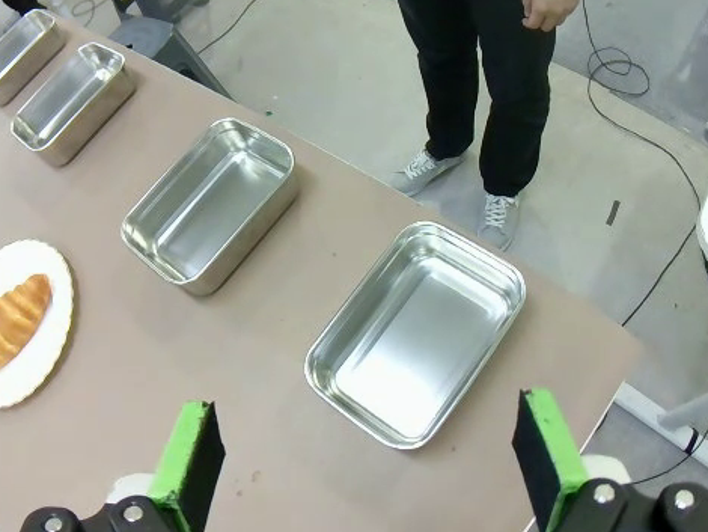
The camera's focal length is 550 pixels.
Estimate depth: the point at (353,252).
55.2cm

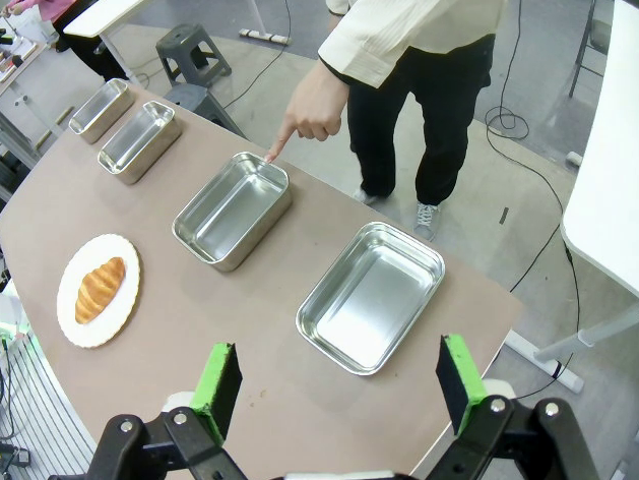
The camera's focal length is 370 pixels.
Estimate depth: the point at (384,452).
40.7cm

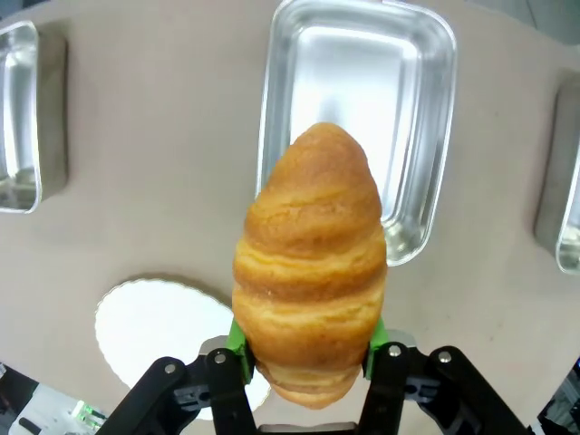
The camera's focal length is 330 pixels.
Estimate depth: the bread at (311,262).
10.9cm

